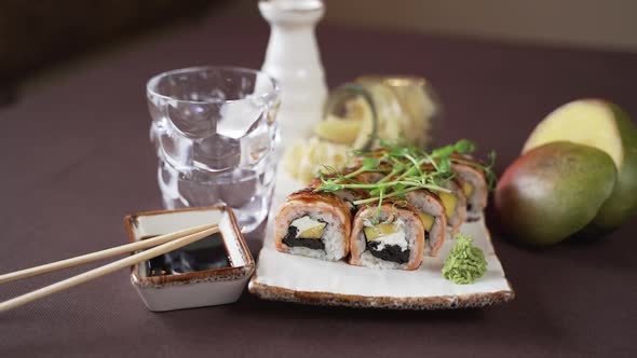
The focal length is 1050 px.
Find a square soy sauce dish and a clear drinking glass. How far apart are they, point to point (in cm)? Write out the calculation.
Square soy sauce dish: pixel (191, 261), depth ≈ 61.6 cm
Clear drinking glass: pixel (216, 138), depth ≈ 67.7 cm
Offset in the image plane ≈ 7.5 cm
Depth offset = 67.7 − 61.6 = 6.1 cm
Distance = √(offset in the image plane² + depth offset²) = √(7.5² + 6.1²) = 9.7 cm
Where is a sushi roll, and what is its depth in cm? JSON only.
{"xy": [313, 225], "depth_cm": 62.7}
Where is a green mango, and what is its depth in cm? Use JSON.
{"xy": [553, 192], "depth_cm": 65.9}
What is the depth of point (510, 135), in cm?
88.5
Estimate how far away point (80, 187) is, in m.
0.758
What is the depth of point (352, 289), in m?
0.597
